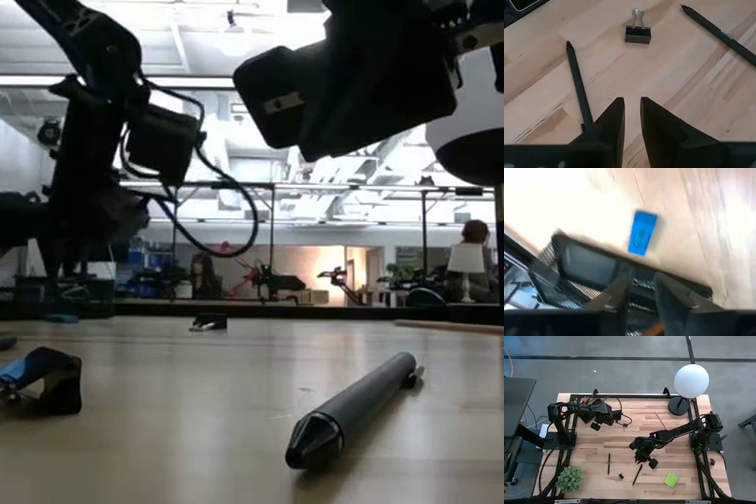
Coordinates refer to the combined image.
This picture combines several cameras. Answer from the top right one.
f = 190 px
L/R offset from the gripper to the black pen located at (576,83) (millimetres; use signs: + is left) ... 57
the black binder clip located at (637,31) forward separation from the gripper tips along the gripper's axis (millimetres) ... 143
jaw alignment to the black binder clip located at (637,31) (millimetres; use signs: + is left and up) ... [-16, 21]
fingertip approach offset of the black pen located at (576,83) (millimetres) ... 98
